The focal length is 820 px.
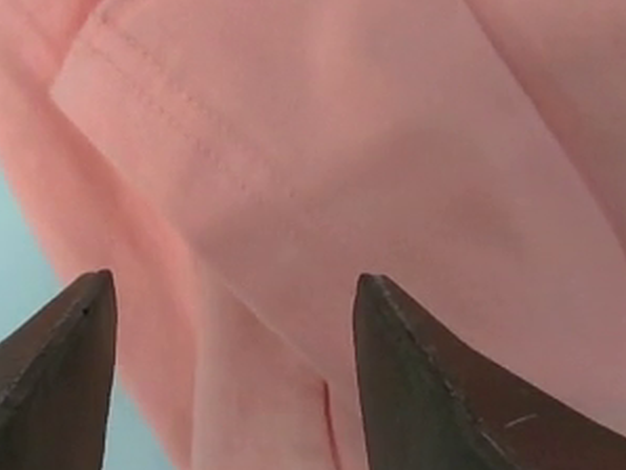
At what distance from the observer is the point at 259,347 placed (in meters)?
0.213

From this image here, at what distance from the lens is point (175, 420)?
0.719 ft

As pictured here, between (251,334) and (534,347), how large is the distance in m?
0.068

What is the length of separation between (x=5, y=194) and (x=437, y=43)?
117 mm

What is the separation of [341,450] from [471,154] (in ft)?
0.253

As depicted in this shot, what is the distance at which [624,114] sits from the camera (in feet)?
0.681

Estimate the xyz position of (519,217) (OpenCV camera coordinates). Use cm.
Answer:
(4.8, -0.5, 20.2)

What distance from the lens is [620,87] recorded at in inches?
8.14

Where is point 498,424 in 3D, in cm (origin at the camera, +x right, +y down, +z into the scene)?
(1.8, 1.8, 8.5)

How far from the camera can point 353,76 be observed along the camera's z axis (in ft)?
0.650

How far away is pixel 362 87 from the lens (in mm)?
199

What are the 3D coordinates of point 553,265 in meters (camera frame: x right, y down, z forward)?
(0.055, 0.006, 0.201)

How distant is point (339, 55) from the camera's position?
19.8 cm

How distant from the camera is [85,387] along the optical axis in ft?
0.394

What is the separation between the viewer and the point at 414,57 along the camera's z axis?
200 millimetres
